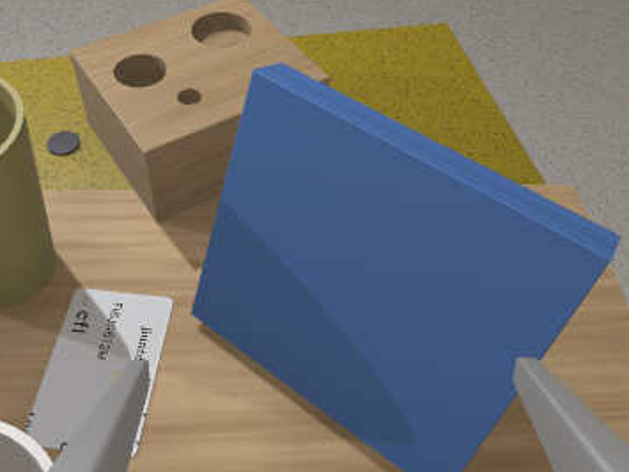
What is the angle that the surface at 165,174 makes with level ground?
90 degrees
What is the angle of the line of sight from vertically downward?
38 degrees
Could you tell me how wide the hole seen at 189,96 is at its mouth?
1.4 centimetres
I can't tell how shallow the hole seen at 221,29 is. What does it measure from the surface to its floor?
1.1 centimetres
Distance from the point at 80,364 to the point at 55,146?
15.9 centimetres
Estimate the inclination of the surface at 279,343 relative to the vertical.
22 degrees
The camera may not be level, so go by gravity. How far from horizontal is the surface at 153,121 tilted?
0 degrees
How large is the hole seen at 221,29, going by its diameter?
3.8 centimetres
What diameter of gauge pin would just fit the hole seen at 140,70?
3.1 centimetres
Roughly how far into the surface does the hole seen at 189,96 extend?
0.8 centimetres
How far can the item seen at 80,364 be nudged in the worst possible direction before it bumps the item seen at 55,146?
10.5 centimetres
